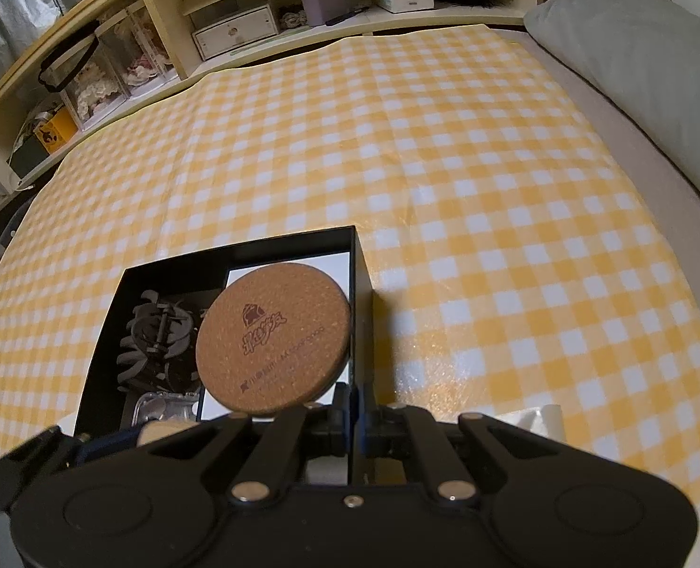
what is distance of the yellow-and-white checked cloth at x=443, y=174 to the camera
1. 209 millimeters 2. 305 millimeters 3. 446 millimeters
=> 2
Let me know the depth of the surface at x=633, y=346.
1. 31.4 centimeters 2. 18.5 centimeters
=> 2
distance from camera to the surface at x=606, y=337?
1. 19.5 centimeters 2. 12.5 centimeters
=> 1
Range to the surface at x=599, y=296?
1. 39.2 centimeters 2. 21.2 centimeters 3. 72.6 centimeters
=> 2
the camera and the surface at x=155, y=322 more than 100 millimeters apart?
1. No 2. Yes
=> 2
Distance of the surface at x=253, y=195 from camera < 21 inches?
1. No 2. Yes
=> 2
